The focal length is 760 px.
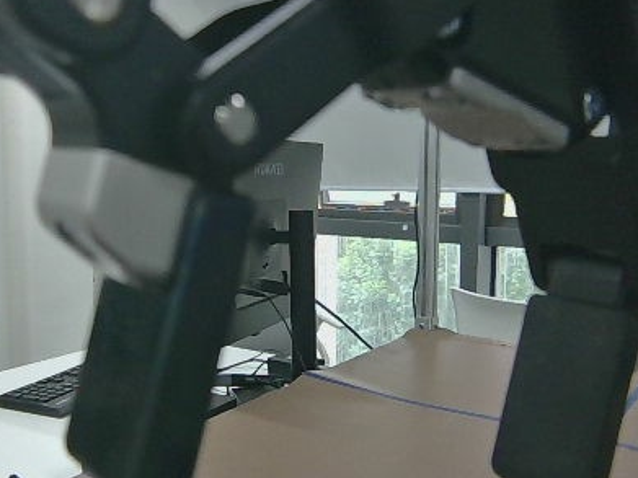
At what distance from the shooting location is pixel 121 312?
0.109m

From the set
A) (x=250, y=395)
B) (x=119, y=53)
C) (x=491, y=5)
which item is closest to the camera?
(x=119, y=53)

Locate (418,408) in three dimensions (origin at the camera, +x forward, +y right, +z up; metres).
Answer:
(0.955, 0.124, -0.213)

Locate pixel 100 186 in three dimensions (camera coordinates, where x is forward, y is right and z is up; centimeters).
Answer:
(9.2, -2.7, 0.6)

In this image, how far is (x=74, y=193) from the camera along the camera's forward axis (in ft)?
0.310

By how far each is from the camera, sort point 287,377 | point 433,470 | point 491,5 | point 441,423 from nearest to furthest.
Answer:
point 491,5
point 433,470
point 441,423
point 287,377

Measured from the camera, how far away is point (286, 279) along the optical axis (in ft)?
4.183

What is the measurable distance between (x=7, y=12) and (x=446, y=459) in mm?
775

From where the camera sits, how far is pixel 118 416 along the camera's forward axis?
0.353 ft

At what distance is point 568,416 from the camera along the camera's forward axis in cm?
17.0

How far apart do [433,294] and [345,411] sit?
0.472 metres

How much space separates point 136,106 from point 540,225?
0.103 metres

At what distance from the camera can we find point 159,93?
9.4 cm

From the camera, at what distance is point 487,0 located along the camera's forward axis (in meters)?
0.114

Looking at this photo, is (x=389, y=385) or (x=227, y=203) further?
(x=389, y=385)

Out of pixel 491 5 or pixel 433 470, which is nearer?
pixel 491 5

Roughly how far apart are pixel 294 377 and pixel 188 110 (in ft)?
3.641

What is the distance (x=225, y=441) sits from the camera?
2.718 ft

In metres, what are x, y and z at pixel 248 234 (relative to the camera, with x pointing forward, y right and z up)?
(0.106, -0.010, 0.001)

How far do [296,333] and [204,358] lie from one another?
107.5 cm

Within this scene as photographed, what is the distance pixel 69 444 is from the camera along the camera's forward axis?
0.383 feet

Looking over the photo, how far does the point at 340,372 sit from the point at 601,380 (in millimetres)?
954
